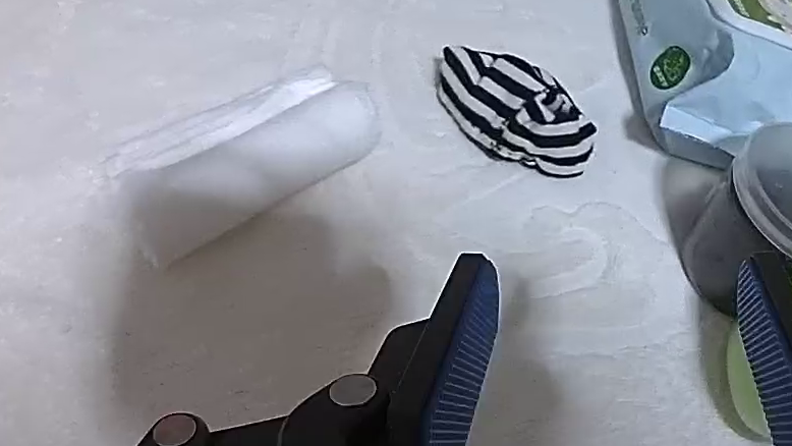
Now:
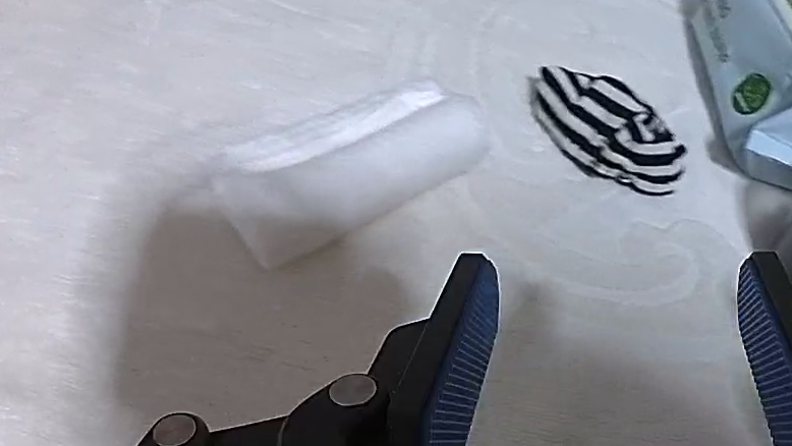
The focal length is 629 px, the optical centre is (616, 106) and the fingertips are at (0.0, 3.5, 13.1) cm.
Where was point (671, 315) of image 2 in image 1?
[577, 304]
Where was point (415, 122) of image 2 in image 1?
[303, 112]
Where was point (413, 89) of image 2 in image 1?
[304, 77]
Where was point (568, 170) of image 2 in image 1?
[471, 154]
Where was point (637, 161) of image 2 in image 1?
[539, 142]
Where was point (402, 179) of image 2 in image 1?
[290, 171]
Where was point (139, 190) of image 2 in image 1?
[46, 195]
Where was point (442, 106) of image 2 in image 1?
[331, 94]
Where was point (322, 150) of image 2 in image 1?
[206, 146]
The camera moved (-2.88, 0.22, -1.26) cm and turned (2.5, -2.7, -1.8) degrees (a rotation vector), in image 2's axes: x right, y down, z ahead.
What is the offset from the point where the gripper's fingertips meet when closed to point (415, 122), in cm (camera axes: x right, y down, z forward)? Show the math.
Same point in image 1: (303, 112)
Lens distortion: too large to triangulate
Estimated depth ≈ 22.0 cm
Right of the camera ≈ -7.3 cm
Down from the camera ≈ 0.6 cm
From the fingertips = (right, down, depth) - fingertips = (-7.3, 0.6, 22.0) - (0.0, 3.5, 13.1) = (-7.3, -2.9, 8.9) cm
Is that point where the fingertips would close? no
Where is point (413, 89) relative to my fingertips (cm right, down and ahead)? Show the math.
Same point in image 1: (304, 77)
Lens distortion: too large to triangulate
Estimated depth ≈ 23.0 cm
Right of the camera ≈ -7.7 cm
Down from the camera ≈ -0.7 cm
From the fingertips = (right, down, depth) - fingertips = (-7.7, -0.7, 23.0) - (0.0, 3.5, 13.1) = (-7.7, -4.2, 9.9) cm
Is that point where the fingertips would close? no
